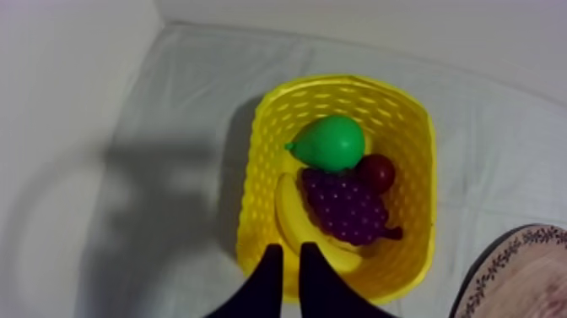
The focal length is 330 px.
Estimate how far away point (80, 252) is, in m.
0.404
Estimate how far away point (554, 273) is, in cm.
35.1
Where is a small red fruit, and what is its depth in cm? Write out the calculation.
Position in the image: (379, 172)
Edge pixels: (363, 157), (390, 186)
Size in pixels = √((390 - 363)² + (186 - 157)²) = 40 px
True size ≈ 4.8 cm
Distance from the camera = focal length · true size / size in pixels = 330 · 4.8 / 40 = 39.6 cm
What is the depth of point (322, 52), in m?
0.475
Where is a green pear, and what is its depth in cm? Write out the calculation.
Position in the image: (331, 142)
Edge pixels: (310, 165), (354, 120)
Size in pixels = √((354 - 310)² + (165 - 120)²) = 63 px
True size ≈ 7.7 cm
Distance from the camera = focal length · true size / size in pixels = 330 · 7.7 / 63 = 40.3 cm
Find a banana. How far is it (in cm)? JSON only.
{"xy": [294, 216], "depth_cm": 38.0}
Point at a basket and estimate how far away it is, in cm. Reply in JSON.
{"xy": [252, 169], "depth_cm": 32.5}
